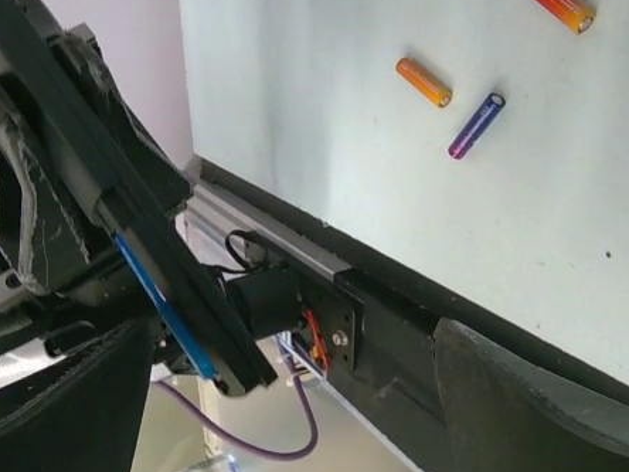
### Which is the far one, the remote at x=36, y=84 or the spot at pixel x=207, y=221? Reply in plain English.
Probably the spot at pixel x=207, y=221.

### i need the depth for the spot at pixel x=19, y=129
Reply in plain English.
It's roughly 126 millimetres from the lens.

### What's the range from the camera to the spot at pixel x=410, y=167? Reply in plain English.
The spot at pixel x=410, y=167 sits about 374 millimetres away.

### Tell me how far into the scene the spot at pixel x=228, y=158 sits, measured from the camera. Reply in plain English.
I'd estimate 624 millimetres.

